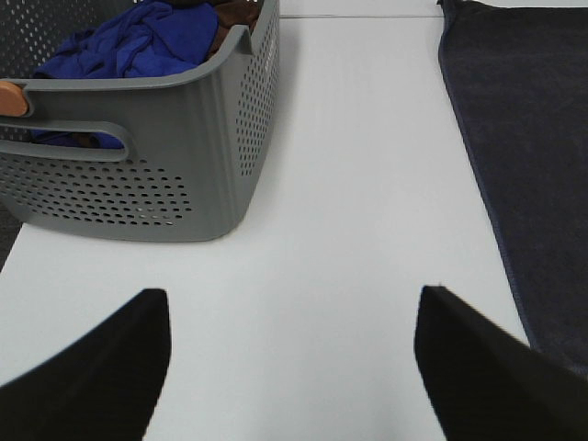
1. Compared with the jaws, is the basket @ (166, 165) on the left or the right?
Left.
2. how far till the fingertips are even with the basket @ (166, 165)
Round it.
Approximately 22 centimeters.
